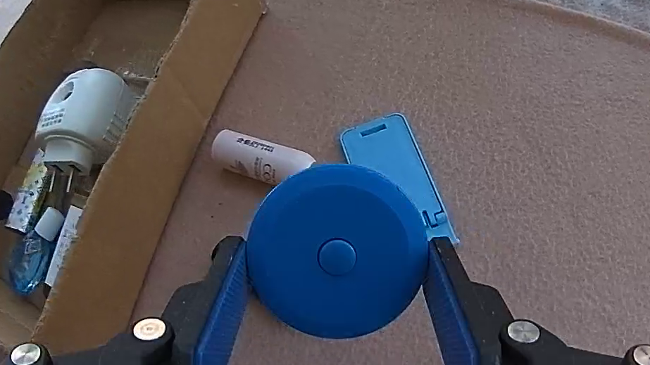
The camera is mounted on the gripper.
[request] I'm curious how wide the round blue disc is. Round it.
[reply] 0.05 metres
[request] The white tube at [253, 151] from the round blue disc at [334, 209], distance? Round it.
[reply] 0.11 metres
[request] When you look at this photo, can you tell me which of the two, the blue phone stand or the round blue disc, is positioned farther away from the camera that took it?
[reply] the blue phone stand
